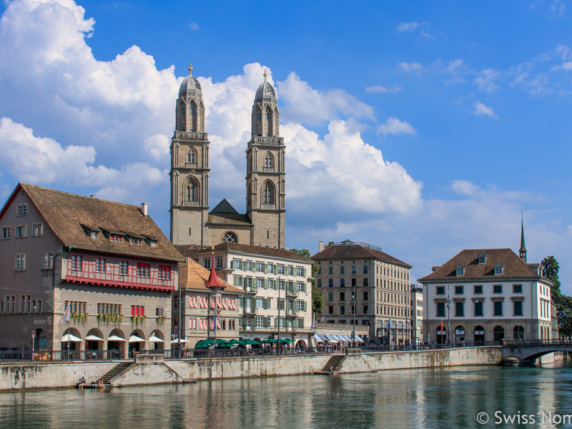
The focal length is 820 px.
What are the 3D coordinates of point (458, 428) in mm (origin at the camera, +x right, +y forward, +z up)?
(8083, 38468, -9994)

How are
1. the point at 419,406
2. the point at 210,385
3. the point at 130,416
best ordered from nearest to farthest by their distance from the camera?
1. the point at 130,416
2. the point at 419,406
3. the point at 210,385

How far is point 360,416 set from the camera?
4181 cm

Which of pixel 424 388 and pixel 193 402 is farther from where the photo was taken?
pixel 424 388

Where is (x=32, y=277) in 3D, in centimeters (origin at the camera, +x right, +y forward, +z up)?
(-1859, 6046, -460)

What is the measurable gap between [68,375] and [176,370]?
8.55 meters

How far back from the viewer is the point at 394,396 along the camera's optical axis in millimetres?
52352

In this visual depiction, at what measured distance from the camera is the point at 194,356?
2432 inches

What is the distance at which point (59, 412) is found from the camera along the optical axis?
40.3 meters

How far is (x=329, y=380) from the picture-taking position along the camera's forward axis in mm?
64912

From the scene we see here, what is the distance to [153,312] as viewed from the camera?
66.6m

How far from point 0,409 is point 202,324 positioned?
36123 mm

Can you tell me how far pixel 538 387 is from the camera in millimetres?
60977

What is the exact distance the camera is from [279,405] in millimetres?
46004

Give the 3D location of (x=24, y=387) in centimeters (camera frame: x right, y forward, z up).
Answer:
(-1543, 4863, -1021)

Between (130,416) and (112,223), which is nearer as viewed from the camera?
(130,416)

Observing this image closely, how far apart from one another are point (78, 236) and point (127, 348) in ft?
32.4

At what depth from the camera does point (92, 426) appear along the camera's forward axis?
36288 millimetres

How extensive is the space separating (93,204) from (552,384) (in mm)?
39260

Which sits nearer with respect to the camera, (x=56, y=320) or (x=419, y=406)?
(x=419, y=406)

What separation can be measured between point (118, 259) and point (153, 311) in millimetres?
5793

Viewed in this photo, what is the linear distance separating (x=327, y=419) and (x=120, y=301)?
27.5m

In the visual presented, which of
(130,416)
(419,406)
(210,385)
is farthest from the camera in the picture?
(210,385)
